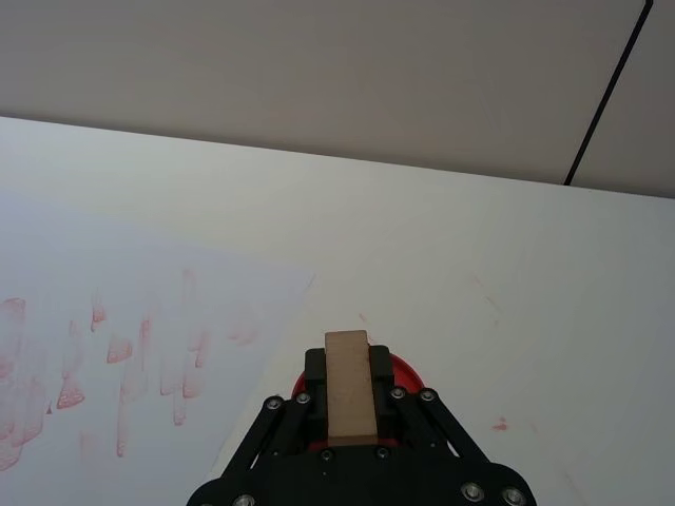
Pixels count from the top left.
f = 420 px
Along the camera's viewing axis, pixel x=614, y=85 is 28.9 centimetres out.
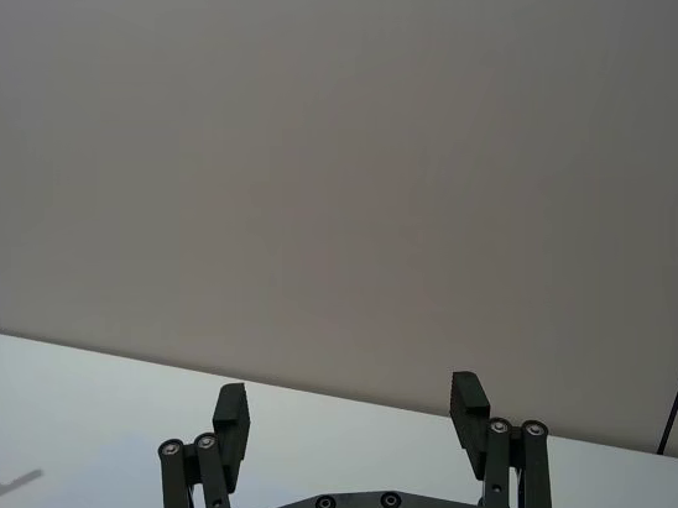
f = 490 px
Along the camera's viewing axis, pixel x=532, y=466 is 12.5 centimetres out.
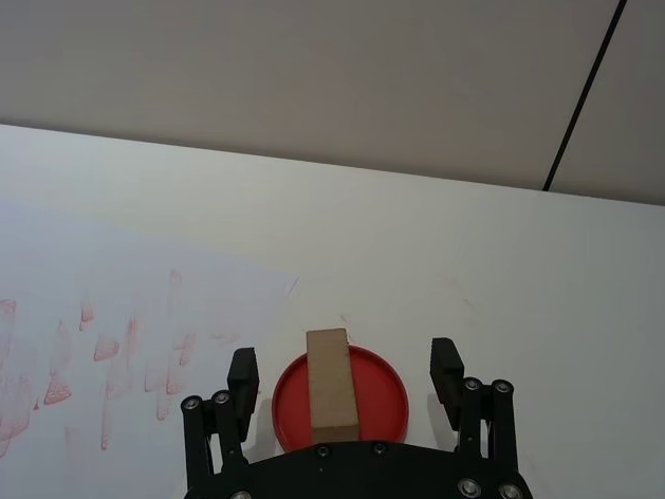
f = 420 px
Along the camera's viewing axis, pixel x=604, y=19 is 27.1 centimetres out.
